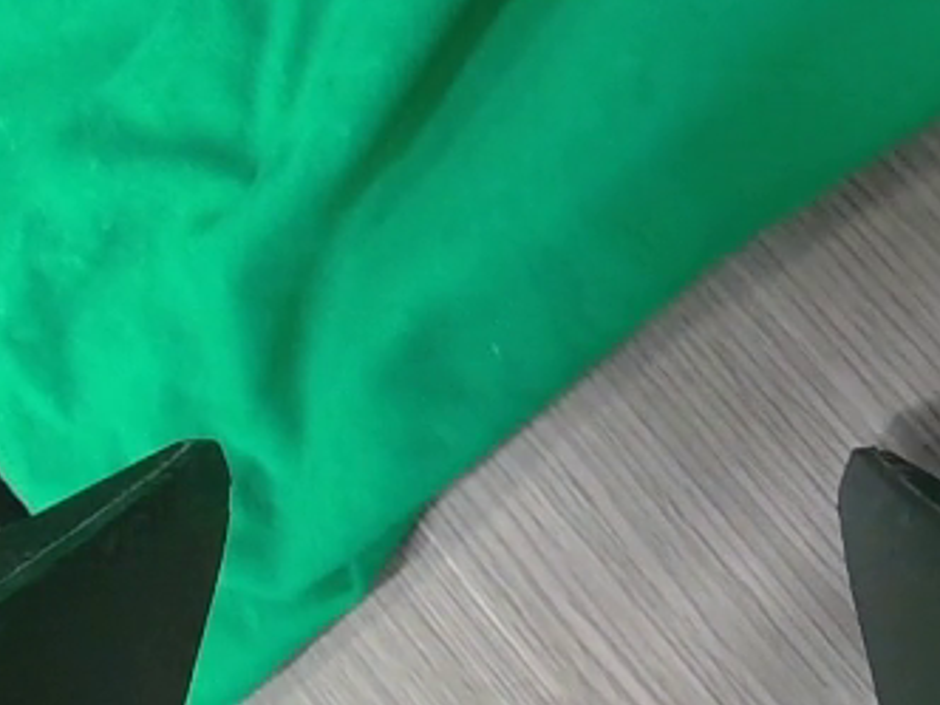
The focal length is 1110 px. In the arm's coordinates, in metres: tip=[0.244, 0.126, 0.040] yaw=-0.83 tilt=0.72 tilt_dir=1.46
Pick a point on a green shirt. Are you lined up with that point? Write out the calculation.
Green shirt: at (281, 52)
Going straight down, the gripper lands at: (626, 399)
Error right in the image ~ -0.055 m
Error up in the image ~ 0.051 m
Image right, in the arm's axes = (cos(yaw), sin(yaw)) = (cos(-0.83), sin(-0.83)) = (0.675, -0.738)
Image up, in the arm's axes = (-sin(yaw), cos(yaw)) = (0.738, 0.675)
Move = error right * image right + error up * image up = -0.055 * (0.675, -0.738) + 0.051 * (0.738, 0.675) = (0.001, 0.075) m
New position = tip + move = (0.244, 0.126) + (0.001, 0.075) = (0.245, 0.201) m
Length of the move = sqrt(0.001**2 + 0.075**2) = 0.075 m
Lined up (within 0.02 m)? 0.075 >= 0.02, so no
